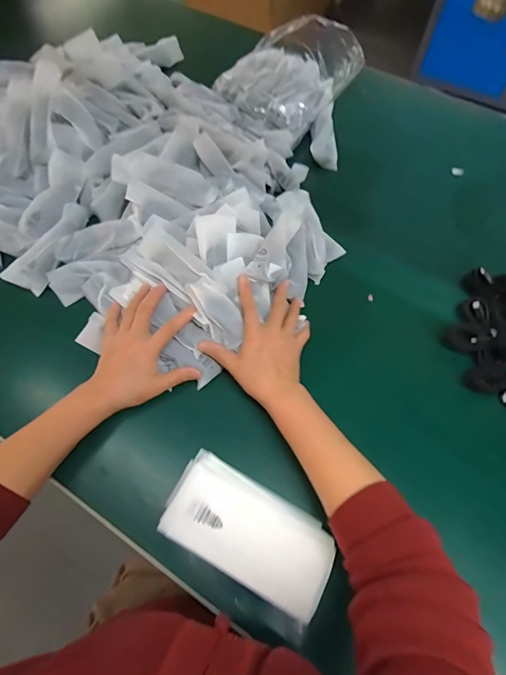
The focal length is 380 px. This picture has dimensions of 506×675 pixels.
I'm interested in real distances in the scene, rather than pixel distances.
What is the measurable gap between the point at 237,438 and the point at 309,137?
0.595 metres

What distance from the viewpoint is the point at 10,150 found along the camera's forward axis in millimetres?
601

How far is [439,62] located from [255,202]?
190.0 cm

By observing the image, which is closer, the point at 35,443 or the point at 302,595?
the point at 302,595

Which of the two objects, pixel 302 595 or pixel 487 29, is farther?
pixel 487 29

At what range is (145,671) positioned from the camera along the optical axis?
0.806 feet

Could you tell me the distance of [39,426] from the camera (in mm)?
414

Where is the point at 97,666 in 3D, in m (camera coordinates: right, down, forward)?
(-0.102, 0.216, 0.247)

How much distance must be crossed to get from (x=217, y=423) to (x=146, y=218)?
0.311 metres

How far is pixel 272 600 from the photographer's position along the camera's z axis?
1.210 ft

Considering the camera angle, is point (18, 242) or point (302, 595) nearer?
point (302, 595)

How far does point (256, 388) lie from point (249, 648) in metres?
0.240

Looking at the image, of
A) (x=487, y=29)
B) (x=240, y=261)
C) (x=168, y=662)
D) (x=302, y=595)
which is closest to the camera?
(x=168, y=662)

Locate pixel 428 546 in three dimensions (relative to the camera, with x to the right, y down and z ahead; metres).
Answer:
(0.141, 0.169, 0.304)

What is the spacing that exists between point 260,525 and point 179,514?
0.288ft

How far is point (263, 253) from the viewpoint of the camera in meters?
0.481

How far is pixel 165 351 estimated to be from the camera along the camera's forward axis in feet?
1.610

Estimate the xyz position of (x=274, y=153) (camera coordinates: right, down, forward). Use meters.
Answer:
(0.038, -0.320, 0.656)

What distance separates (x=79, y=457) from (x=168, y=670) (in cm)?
25.3

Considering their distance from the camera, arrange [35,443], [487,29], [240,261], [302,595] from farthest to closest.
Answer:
[487,29], [240,261], [35,443], [302,595]

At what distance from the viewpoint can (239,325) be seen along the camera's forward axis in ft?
1.553

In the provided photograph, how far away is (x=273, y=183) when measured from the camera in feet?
2.106

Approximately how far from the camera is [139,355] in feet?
1.521
